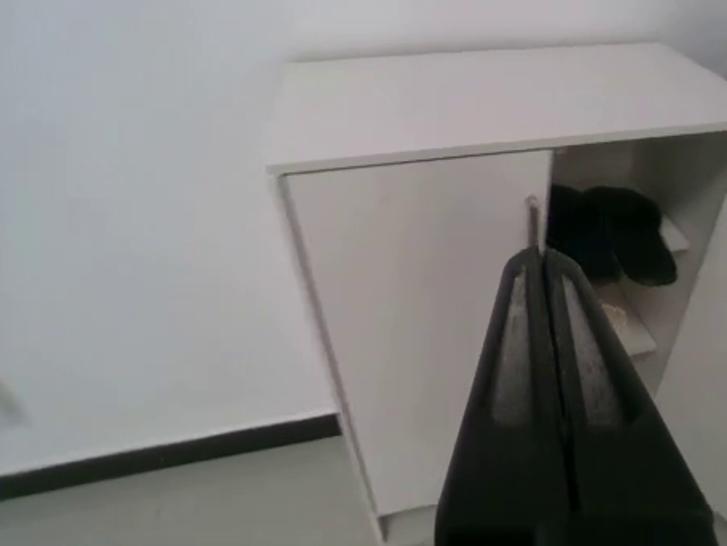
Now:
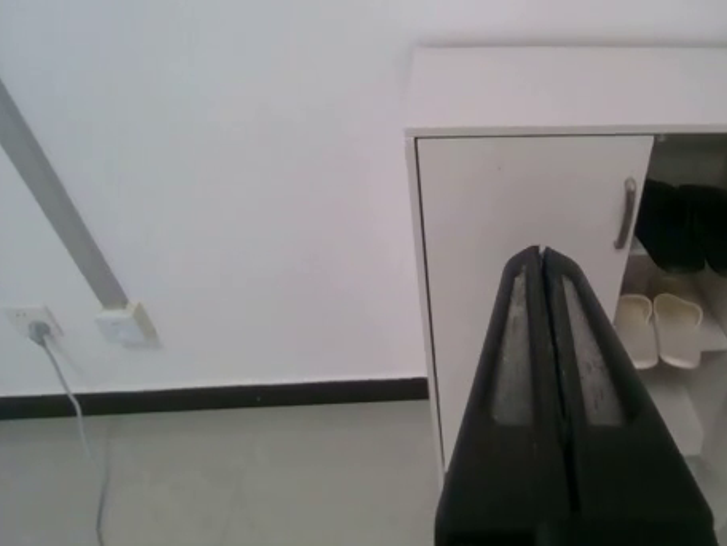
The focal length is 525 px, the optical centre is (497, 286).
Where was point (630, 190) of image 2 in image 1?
[533, 207]
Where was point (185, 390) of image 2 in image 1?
[69, 463]
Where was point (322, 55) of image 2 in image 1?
[177, 76]
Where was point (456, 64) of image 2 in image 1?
[332, 80]
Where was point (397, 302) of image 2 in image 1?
[307, 337]
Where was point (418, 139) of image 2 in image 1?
[286, 176]
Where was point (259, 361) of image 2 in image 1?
[155, 419]
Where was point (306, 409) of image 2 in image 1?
[219, 463]
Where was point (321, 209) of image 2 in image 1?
[203, 248]
